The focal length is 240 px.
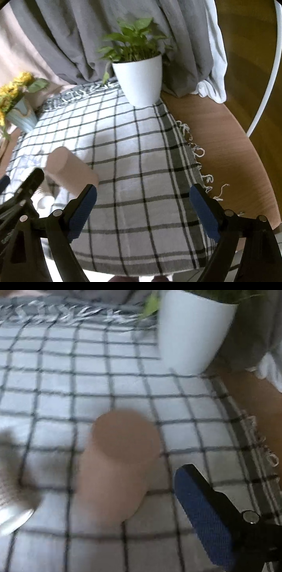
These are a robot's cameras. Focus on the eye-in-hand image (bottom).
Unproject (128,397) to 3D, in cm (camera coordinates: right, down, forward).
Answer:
(-1.8, -5.1, 37.2)

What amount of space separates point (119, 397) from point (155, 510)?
0.591 ft

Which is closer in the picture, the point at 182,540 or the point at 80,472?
the point at 80,472

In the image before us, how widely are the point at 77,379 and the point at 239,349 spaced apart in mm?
349

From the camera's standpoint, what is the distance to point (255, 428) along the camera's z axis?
0.39 meters

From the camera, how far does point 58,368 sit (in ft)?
1.26

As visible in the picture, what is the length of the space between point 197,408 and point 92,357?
20.8 centimetres

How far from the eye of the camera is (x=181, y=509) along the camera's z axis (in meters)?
0.27

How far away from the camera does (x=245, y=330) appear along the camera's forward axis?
0.45m

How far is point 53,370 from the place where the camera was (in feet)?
1.24

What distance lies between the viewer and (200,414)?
382 millimetres

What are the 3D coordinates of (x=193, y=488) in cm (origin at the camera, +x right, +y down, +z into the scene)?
(2.4, 2.5, 10.4)

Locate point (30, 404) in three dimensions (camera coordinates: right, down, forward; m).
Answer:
(-0.158, -0.037, 0.320)

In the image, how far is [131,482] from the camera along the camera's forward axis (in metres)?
0.19

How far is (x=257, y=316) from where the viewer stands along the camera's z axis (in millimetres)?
412

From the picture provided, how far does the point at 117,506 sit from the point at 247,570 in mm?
174

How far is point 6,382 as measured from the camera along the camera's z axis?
33.6 cm

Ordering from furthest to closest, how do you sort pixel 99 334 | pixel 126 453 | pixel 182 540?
pixel 99 334
pixel 182 540
pixel 126 453

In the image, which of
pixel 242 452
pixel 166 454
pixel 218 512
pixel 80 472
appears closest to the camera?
pixel 218 512

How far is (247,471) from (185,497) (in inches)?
10.18

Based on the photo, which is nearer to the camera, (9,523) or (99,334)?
(9,523)

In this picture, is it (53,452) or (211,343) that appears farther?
(211,343)

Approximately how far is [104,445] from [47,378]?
0.24 metres
